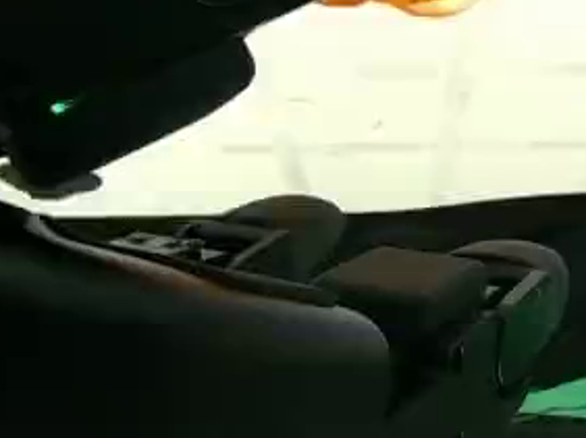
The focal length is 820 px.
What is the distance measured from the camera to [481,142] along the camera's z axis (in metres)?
0.419

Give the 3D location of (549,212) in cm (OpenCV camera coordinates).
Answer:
(26.8, -0.6, 83.1)

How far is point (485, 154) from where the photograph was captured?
43.5 centimetres

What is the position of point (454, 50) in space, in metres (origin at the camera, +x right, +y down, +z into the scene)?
(0.065, -0.068, 0.322)

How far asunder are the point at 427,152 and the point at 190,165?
13.1 cm

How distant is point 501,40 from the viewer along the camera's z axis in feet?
1.024

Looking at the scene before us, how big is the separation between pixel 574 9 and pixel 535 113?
96 mm

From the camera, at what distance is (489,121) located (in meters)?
0.391

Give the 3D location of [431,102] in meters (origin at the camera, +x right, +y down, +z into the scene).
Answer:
(0.064, -0.054, 0.372)

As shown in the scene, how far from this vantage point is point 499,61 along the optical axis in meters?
0.330

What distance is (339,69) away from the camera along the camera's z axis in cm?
34.2

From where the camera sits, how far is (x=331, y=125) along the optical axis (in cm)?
40.4

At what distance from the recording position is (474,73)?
0.342m

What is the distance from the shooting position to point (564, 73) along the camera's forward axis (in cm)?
33.8
